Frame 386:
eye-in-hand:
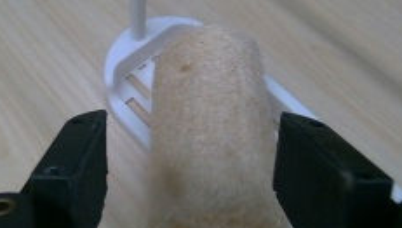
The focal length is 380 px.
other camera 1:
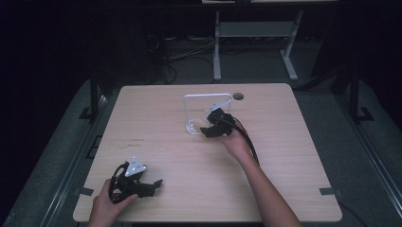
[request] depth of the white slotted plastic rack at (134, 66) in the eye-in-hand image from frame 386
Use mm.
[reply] 192
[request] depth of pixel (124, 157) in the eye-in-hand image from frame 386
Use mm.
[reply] 173
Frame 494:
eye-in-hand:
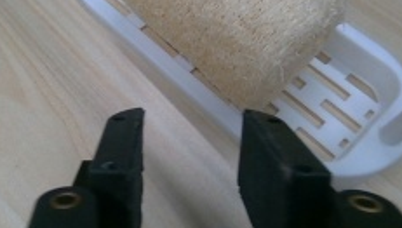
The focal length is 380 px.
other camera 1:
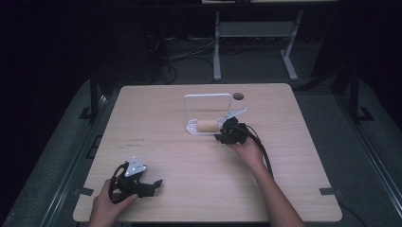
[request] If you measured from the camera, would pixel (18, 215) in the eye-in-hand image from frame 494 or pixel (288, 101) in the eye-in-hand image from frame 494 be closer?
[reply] pixel (18, 215) in the eye-in-hand image from frame 494
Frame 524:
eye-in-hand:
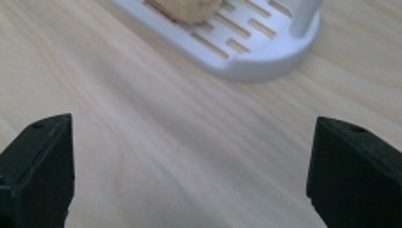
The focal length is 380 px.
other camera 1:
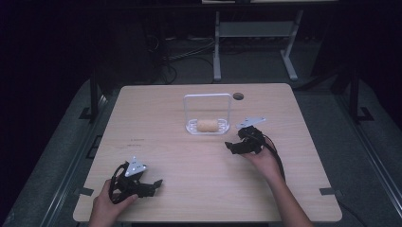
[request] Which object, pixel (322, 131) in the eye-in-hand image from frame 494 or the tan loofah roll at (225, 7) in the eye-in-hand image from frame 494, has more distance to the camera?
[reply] pixel (322, 131) in the eye-in-hand image from frame 494
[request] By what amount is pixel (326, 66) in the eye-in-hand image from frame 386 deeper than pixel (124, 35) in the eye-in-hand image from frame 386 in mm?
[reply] 28
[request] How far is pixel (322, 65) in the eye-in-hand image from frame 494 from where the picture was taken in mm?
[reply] 169
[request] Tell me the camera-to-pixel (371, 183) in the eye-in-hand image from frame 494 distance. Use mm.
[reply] 150
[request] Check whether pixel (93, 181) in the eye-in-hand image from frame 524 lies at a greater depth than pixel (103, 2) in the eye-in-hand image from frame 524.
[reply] no
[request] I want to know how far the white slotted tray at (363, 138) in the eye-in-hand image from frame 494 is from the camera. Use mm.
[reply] 140
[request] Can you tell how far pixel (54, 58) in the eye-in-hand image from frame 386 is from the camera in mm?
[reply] 191
